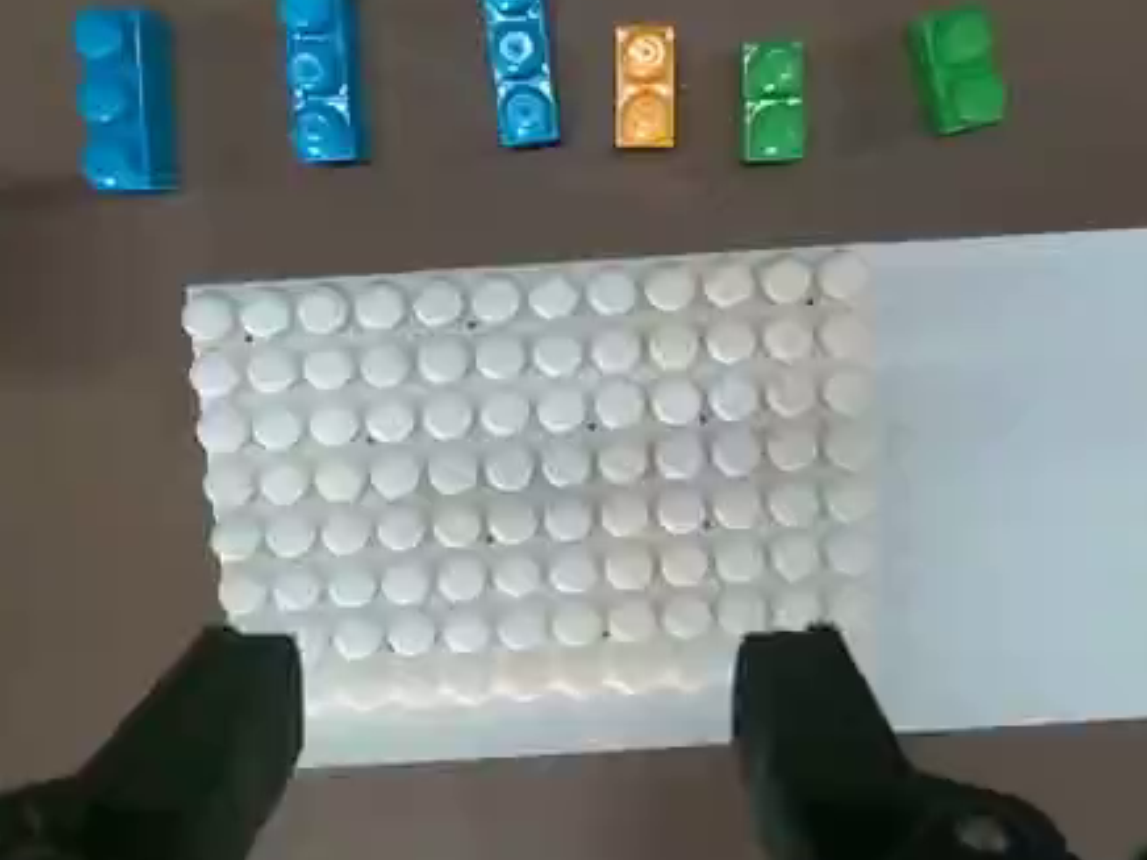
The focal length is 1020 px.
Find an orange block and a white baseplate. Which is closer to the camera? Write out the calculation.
Orange block: pixel (643, 46), depth ≈ 51.6 cm
White baseplate: pixel (519, 493), depth ≈ 57.1 cm
Compare the depths: 51.6 < 57.1
Answer: orange block
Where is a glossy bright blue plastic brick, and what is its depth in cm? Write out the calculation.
Location: (314, 6)
Edge pixels: (287, 74), (355, 68)
Size in pixels = √((355 − 287)² + (74 − 68)²) = 68 px
Real size ≈ 3.5 cm
Distance from the camera = focal length × real size ÷ size in pixels = 1020 × 3.5 ÷ 68 = 52.5 cm
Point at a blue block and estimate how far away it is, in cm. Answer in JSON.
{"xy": [514, 1], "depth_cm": 51.2}
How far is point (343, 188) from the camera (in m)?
0.578
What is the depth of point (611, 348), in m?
0.555
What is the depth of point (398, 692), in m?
0.589
